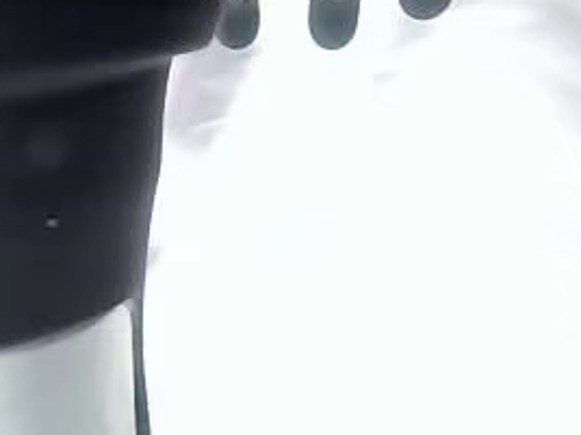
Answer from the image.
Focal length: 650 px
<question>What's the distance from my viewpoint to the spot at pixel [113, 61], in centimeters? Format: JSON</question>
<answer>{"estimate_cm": 5.1}</answer>
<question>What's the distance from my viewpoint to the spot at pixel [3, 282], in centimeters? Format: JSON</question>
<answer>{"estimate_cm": 5.5}</answer>
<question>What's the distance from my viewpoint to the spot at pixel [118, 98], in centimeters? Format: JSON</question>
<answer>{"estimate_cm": 5.5}</answer>
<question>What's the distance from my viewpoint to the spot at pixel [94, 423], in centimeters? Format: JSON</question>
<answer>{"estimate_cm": 6.4}</answer>
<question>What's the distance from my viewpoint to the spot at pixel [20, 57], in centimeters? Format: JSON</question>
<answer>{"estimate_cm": 4.7}</answer>
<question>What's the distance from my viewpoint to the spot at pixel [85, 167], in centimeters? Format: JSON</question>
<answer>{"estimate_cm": 5.5}</answer>
